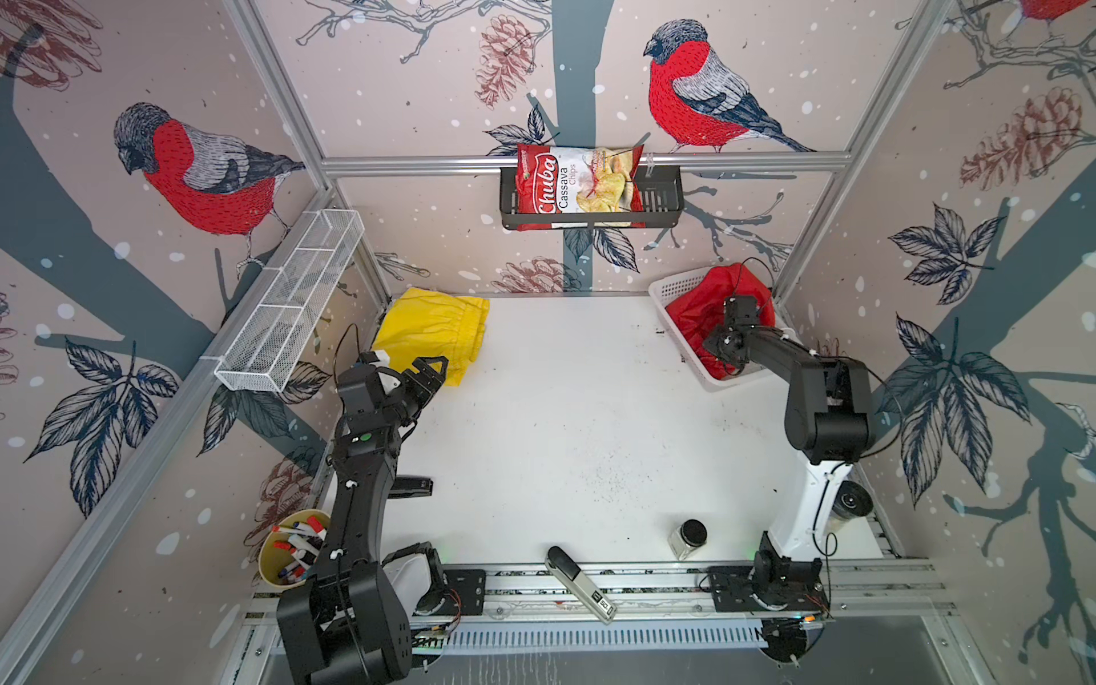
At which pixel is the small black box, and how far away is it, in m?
(422, 486), 0.841 m
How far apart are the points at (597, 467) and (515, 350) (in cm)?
37.4
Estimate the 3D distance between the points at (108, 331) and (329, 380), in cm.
49.0
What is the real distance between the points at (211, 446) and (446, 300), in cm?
61.1
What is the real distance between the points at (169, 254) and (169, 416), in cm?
24.0
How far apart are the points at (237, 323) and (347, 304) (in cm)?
45.4
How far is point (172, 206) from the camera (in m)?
0.624
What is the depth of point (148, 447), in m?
0.548
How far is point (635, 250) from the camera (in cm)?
120.1
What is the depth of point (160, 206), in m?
0.603
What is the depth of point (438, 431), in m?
0.960
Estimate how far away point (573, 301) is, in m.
1.283
